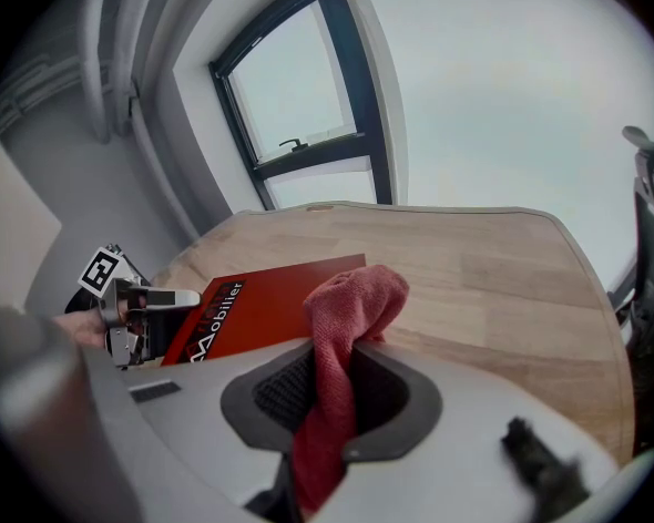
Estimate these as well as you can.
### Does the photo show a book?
Yep.

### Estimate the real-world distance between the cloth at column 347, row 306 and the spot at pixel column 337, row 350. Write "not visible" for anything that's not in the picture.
Around 2.6 cm.

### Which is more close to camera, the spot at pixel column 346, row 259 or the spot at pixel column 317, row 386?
The spot at pixel column 317, row 386 is closer.

